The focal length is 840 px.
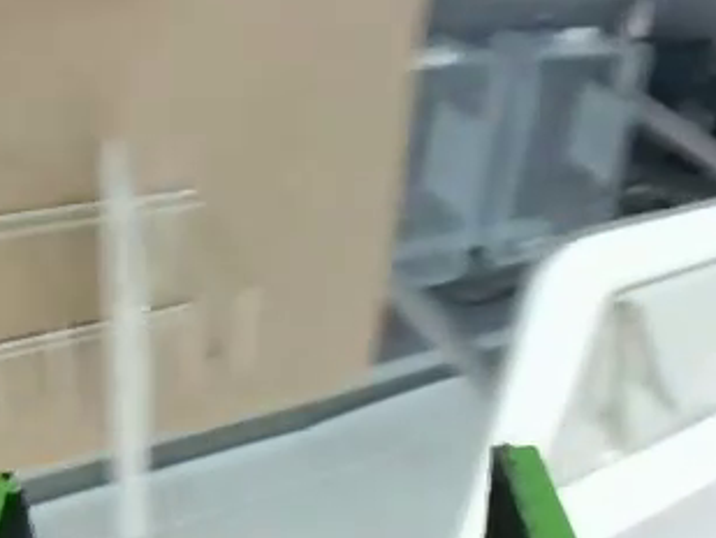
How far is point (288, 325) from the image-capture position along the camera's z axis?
0.606m

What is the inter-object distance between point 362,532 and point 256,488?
0.266m

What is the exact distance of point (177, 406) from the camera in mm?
594

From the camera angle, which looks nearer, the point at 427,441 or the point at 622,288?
the point at 622,288

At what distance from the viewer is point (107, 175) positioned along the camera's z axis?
0.469m

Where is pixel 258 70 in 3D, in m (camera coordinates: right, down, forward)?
(-0.057, -0.116, 0.481)

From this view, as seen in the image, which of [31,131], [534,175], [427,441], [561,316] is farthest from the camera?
[427,441]

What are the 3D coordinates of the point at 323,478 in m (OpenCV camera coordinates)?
(-0.078, 0.492, 1.934)

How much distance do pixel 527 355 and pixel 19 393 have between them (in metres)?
0.494

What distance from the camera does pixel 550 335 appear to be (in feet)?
2.699

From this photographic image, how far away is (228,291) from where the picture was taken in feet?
1.834

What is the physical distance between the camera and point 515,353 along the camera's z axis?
81.4 centimetres

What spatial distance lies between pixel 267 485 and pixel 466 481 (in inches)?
19.10

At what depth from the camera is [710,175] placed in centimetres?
201.4

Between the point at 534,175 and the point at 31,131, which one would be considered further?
the point at 534,175

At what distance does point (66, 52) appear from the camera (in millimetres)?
419

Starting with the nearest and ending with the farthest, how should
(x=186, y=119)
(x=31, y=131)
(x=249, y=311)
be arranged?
(x=31, y=131)
(x=186, y=119)
(x=249, y=311)

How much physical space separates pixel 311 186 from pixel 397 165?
6.6cm

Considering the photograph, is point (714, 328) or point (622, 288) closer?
point (622, 288)

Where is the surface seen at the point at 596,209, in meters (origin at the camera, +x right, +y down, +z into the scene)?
(0.616, -0.154, 2.111)

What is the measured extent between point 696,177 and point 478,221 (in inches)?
25.63

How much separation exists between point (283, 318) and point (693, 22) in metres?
1.770

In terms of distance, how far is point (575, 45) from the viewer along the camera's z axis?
1.757 m
